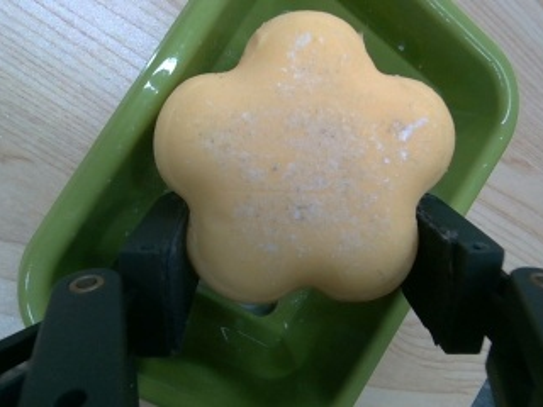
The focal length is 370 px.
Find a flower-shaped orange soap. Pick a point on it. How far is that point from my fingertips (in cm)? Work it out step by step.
Where the fingertips would meet: pixel (303, 224), depth ≈ 11.2 cm
Flower-shaped orange soap: pixel (304, 153), depth ≈ 7.1 cm
Ahead = object depth - fingertip depth = 7.1 - 11.2 = -4.1 cm
Right of the fingertips ≈ -0.3 cm
Down from the fingertips ≈ -1.6 cm
Total distance = √(ahead² + right² + down²) = √((-4.1)² + (-0.3)² + (-1.6)²) = 4.4 cm
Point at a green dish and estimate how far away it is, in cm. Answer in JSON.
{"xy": [85, 229], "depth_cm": 8.6}
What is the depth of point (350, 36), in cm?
7.3
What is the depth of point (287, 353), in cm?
12.6
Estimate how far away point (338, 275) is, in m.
0.08
